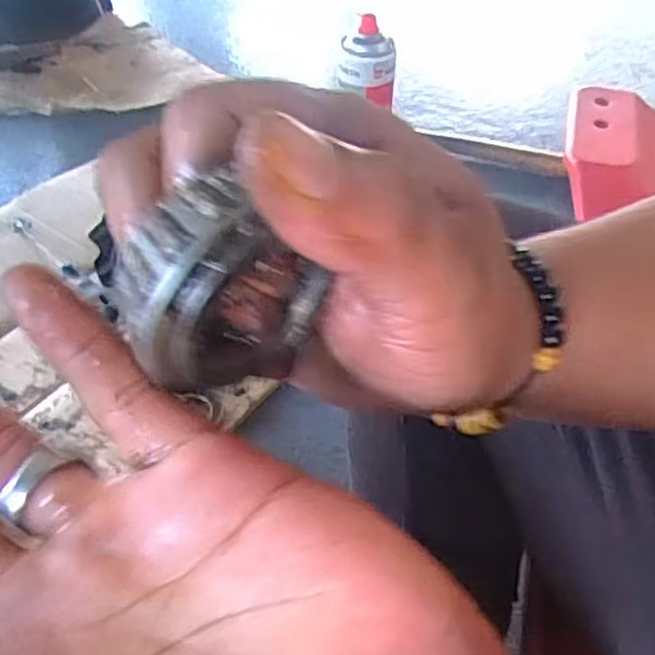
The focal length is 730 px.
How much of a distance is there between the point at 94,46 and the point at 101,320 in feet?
4.183

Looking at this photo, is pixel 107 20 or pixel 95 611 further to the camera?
pixel 107 20

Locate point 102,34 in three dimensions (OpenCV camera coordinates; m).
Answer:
(-0.395, -0.514, 1.278)

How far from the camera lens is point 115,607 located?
138 mm

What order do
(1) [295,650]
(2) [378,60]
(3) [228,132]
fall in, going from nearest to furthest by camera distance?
1. (1) [295,650]
2. (3) [228,132]
3. (2) [378,60]

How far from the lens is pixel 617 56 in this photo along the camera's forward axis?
1225mm

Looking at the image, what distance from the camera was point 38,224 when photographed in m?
0.884

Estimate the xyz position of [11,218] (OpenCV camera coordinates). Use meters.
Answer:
(-0.390, -0.134, 0.888)

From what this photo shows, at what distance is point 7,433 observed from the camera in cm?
15.9

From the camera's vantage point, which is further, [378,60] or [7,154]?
[7,154]

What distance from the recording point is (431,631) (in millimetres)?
132

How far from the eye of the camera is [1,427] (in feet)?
0.522

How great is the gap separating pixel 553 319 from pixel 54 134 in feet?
3.198

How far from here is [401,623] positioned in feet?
0.432

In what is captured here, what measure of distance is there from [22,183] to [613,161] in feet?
2.453

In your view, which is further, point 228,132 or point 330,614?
point 228,132

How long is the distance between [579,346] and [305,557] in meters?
0.125

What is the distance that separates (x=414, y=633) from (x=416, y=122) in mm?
1053

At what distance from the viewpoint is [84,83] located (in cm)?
117.6

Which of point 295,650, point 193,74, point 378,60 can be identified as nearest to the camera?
point 295,650

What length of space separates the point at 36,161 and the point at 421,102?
0.577m

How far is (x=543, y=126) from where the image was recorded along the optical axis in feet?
3.573

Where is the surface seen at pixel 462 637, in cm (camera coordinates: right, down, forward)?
(2.5, 5.8, 13.4)
